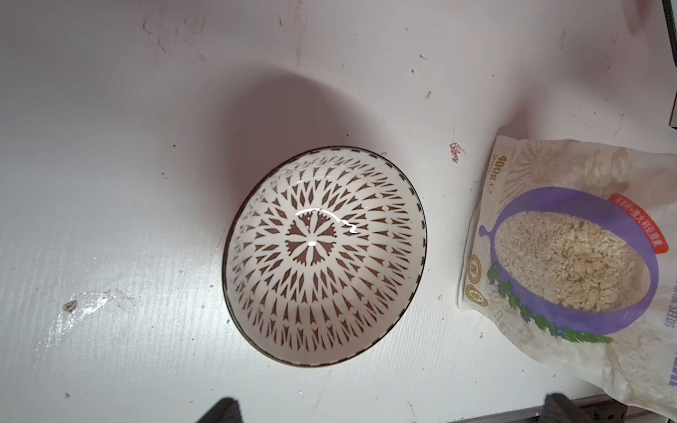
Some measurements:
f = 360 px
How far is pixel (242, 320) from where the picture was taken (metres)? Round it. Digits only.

0.18

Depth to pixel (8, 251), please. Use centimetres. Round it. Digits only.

19

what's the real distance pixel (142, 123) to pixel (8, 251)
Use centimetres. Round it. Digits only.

8

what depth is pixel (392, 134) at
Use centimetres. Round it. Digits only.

26

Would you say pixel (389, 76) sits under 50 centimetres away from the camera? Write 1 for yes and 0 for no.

1

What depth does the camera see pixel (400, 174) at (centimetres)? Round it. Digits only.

20

